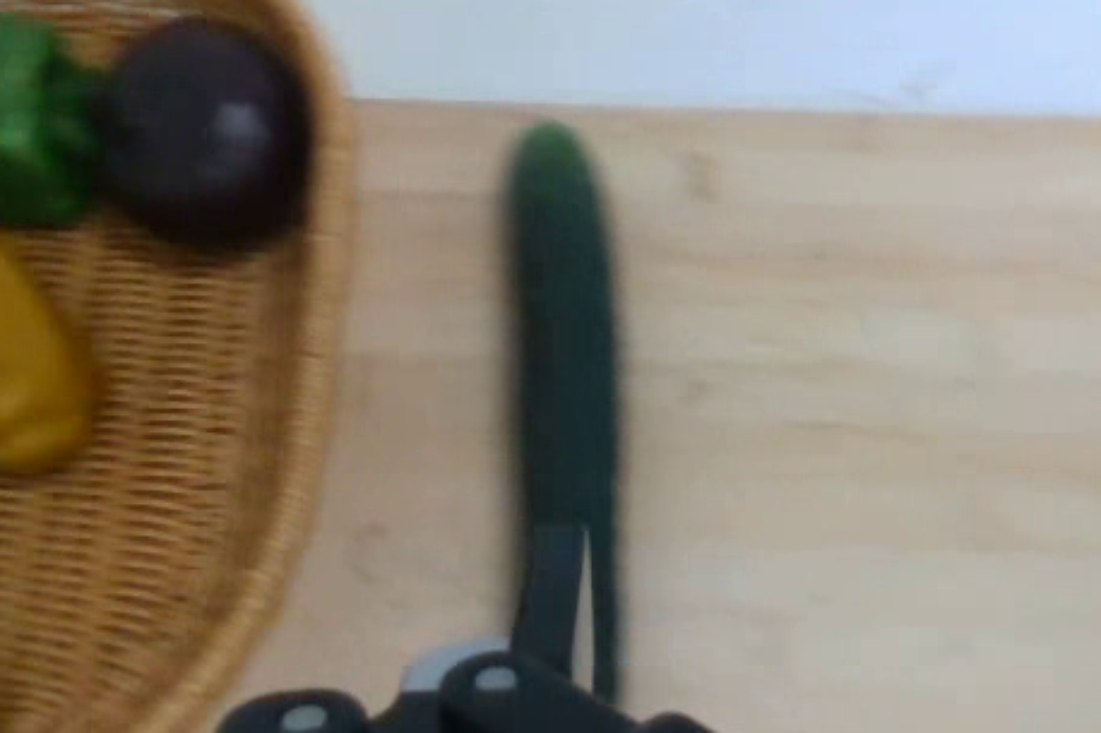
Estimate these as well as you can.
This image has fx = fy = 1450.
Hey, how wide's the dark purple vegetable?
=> 0.068 meters
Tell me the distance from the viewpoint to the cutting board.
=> 0.521 meters
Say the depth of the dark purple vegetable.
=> 0.501 meters
